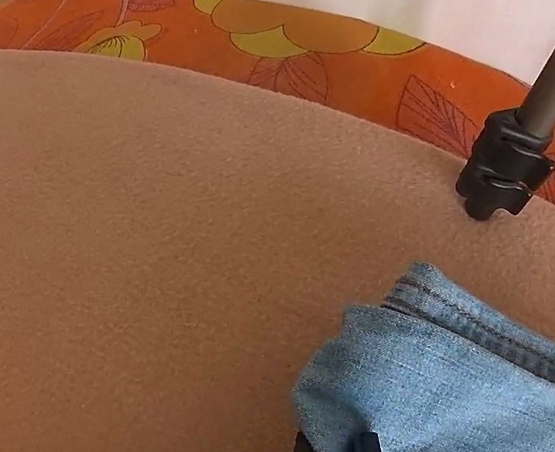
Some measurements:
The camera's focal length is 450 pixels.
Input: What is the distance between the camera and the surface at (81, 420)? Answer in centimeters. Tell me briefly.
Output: The surface at (81, 420) is at a depth of 13.3 centimeters.
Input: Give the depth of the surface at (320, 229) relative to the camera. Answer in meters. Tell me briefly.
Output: The surface at (320, 229) sits 0.170 meters from the camera.
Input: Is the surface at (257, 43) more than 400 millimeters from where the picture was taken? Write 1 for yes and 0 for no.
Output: 0
